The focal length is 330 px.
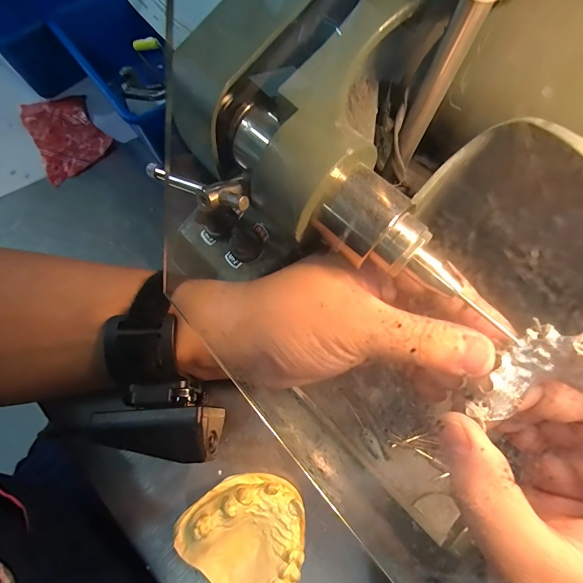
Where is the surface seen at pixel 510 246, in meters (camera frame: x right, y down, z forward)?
(0.116, -0.024, 0.176)

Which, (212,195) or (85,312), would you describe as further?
(85,312)

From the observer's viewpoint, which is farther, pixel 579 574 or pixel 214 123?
pixel 214 123

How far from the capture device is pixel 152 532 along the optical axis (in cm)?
20.9

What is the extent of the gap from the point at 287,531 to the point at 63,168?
1.125 feet

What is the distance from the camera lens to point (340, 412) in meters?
0.216

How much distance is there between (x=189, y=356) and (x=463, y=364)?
131 mm

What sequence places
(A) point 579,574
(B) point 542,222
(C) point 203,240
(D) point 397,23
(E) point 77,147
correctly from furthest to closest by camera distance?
1. (E) point 77,147
2. (C) point 203,240
3. (B) point 542,222
4. (D) point 397,23
5. (A) point 579,574

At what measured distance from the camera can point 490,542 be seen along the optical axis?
4.44 inches

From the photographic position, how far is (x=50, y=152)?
31.5cm

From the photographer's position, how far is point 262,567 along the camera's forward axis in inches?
7.36

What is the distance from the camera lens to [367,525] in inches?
8.14

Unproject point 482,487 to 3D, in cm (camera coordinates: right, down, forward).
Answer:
(6.7, 6.9, 11.7)

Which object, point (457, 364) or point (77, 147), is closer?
point (457, 364)

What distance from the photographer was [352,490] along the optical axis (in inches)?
8.47

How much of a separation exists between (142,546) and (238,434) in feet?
0.279

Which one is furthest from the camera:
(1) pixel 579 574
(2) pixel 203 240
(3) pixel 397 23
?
(2) pixel 203 240

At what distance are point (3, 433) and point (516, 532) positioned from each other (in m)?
0.458

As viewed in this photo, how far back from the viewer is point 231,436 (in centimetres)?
22.7

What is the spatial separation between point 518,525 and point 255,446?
0.156 meters

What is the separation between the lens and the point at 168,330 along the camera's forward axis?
0.567ft

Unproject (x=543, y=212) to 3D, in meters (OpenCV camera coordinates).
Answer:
(0.122, -0.038, 0.161)

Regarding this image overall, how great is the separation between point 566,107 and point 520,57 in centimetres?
3.1
